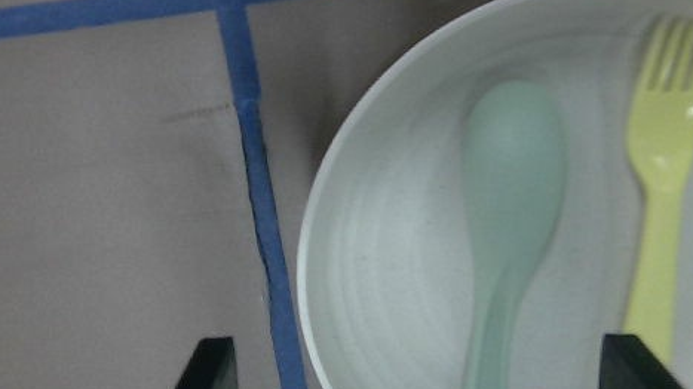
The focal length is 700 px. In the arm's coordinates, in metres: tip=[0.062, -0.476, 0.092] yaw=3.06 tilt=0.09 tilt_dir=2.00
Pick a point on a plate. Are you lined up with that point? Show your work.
Plate: at (386, 285)
Going straight down, the gripper lands at: (394, 229)
Error right in the image ≈ -0.003 m
Error up in the image ≈ -0.021 m
Image right, in the arm's axes = (cos(yaw), sin(yaw)) = (cos(3.06), sin(3.06)) = (-0.997, 0.082)
Image up, in the arm's axes = (-sin(yaw), cos(yaw)) = (-0.082, -0.997)
Move = error right × image right + error up × image up = -0.003 × (-0.997, 0.082) + (-0.021) × (-0.082, -0.997) = (0.005, 0.021) m
Target = tip + move = (0.062, -0.476) + (0.005, 0.021) = (0.067, -0.455) m
Distance to move = √(0.005² + 0.021²) = 0.022 m
Lined up (within 0.02 m)? 0.022 ≥ 0.02, so no
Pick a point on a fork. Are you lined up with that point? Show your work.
Fork: at (661, 210)
Going straight down, the gripper lands at: (394, 229)
Error right in the image ≈ 0.091 m
Error up in the image ≈ 0.008 m
Image right, in the arm's axes = (cos(yaw), sin(yaw)) = (cos(3.06), sin(3.06)) = (-0.997, 0.082)
Image up, in the arm's axes = (-sin(yaw), cos(yaw)) = (-0.082, -0.997)
Move = error right × image right + error up × image up = 0.091 × (-0.997, 0.082) + 0.008 × (-0.082, -0.997) = (-0.091, -0.001) m
Target = tip + move = (0.062, -0.476) + (-0.091, -0.001) = (-0.029, -0.477) m
Distance to move = √((-0.091)² + (-0.001)²) = 0.091 m
Lined up (within 0.02 m)? 0.091 ≥ 0.02, so no
